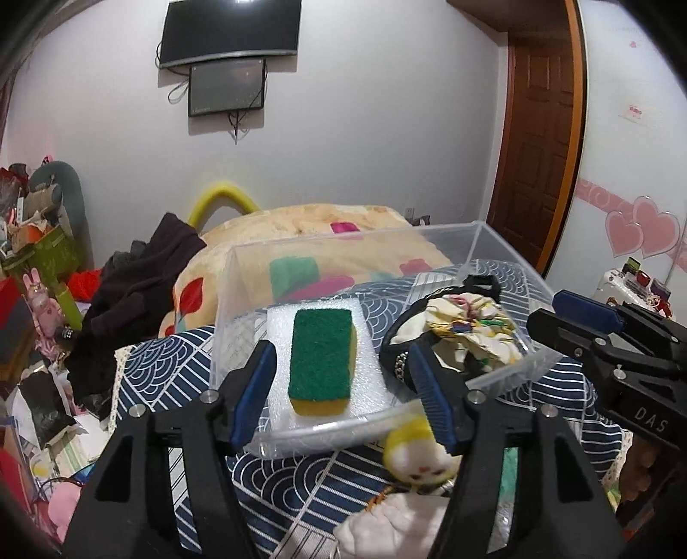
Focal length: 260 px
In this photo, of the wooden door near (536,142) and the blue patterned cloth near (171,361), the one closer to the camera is the blue patterned cloth.
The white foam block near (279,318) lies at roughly 204 mm from the camera.
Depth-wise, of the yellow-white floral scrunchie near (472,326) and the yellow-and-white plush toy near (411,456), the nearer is the yellow-and-white plush toy.
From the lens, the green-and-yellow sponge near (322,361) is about 142 mm away.
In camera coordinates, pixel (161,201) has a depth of 1155 mm.
